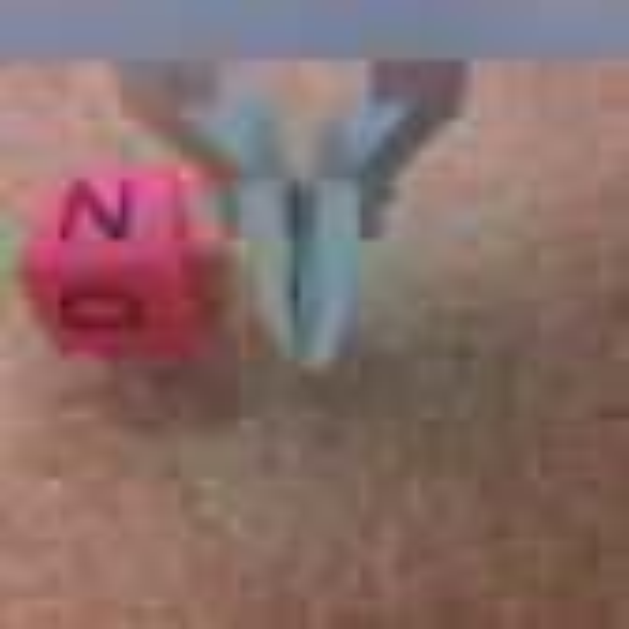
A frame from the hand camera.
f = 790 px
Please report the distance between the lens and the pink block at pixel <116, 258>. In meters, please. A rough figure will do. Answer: 0.18
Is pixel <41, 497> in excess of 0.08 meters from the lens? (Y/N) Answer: Y
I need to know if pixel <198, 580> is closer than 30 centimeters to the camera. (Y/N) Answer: Y
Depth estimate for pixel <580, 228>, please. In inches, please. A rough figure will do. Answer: 9
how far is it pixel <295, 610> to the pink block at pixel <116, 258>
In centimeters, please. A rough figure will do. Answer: 9
